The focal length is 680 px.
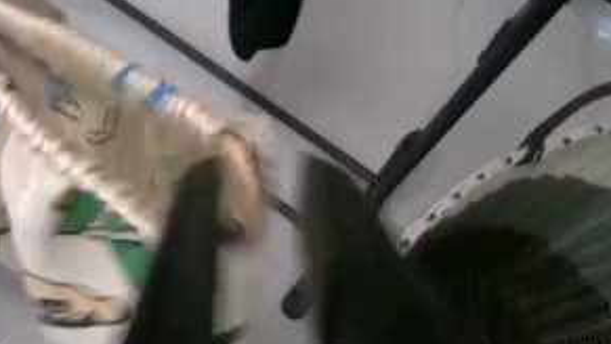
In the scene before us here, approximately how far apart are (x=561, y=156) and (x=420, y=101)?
0.491 m

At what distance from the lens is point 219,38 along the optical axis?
1.227 m

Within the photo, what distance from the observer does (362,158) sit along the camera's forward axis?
1.200 metres

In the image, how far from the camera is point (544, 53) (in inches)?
55.33

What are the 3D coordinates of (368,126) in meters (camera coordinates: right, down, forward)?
(0.104, -0.078, 1.231)

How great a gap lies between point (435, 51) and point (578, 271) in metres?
0.503

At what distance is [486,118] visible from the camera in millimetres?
1303

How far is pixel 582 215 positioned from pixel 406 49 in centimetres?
49.9

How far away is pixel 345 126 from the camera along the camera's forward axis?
121.9 centimetres

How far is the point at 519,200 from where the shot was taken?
0.943 m

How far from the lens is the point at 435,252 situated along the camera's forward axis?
1.023m

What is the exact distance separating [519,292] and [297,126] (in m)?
0.442

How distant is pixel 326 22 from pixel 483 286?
0.552 m

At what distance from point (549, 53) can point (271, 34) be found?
76.8 cm

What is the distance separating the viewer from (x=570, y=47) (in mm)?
1425

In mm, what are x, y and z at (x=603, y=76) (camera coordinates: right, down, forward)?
(566, -183, 1415)

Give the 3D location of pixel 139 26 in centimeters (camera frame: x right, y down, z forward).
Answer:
(-29.7, -25.9, 119.0)

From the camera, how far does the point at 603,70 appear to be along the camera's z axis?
56.01 inches
